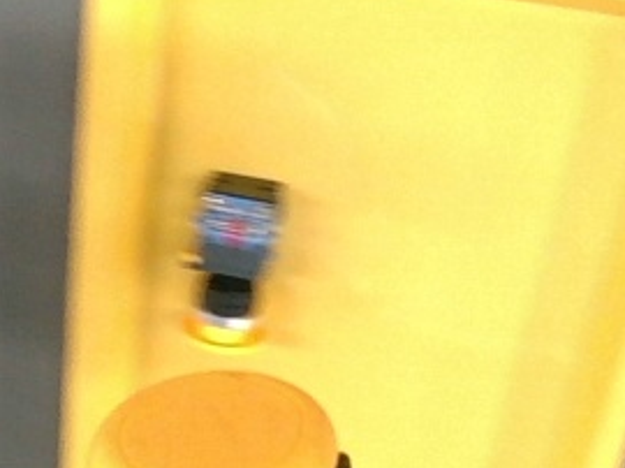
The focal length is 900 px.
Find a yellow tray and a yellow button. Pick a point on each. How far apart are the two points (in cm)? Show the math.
Yellow tray: pixel (496, 126), depth ~ 39.8 cm
Yellow button: pixel (218, 452), depth ~ 13.3 cm
Gap across the image ~ 13.1 cm
Depth gap = 39.8 - 13.3 = 26.5 cm
Straight-line distance = sqrt(gap across the image**2 + depth gap**2) = sqrt(13.1**2 + 26.5**2) = 29.6 cm
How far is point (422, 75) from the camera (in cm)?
39.4
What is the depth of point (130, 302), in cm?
44.0
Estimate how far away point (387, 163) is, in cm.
41.0
